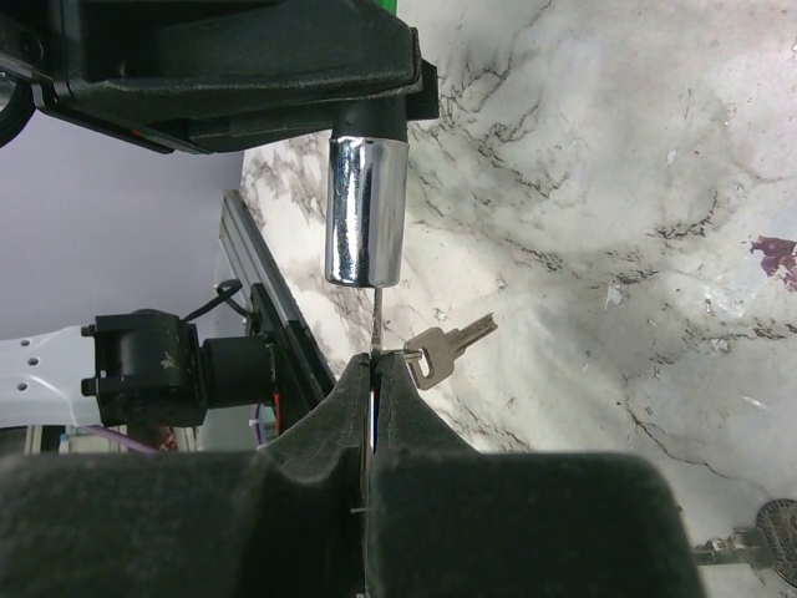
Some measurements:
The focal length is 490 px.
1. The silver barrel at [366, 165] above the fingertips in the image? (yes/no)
Yes.
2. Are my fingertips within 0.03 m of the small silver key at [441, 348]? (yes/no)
Yes.
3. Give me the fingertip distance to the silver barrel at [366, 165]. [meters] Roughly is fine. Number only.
0.06
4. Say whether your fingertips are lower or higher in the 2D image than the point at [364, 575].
Higher.
